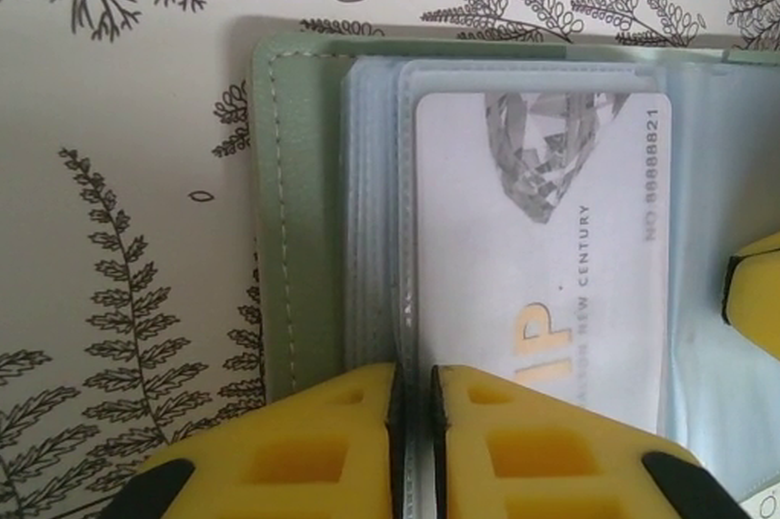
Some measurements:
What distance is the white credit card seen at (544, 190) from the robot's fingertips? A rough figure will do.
39 mm
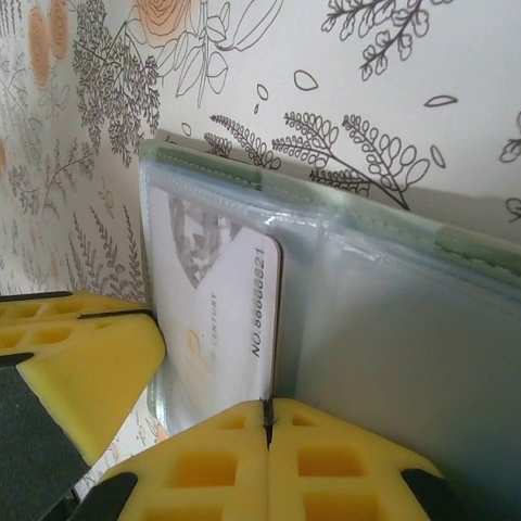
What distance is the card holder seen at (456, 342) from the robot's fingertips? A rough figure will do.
46 mm
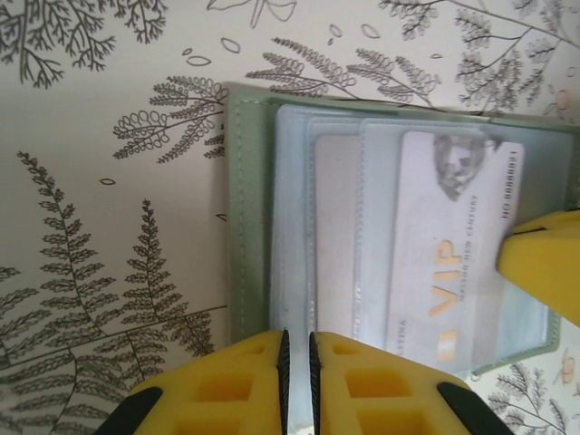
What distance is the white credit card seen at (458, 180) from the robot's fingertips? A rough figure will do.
80 mm
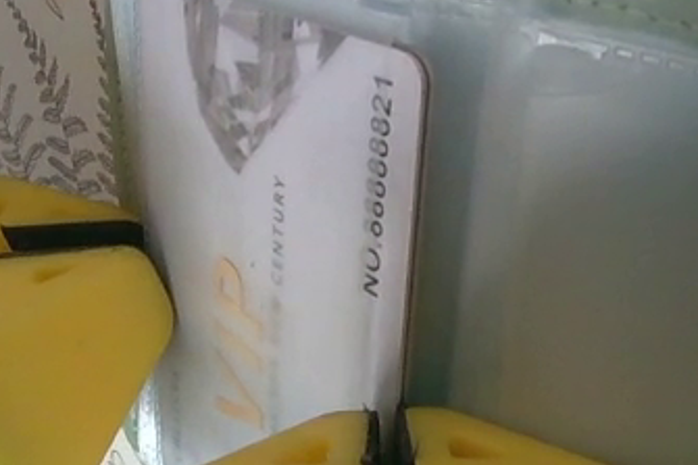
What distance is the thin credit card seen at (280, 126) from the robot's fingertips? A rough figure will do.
39 mm
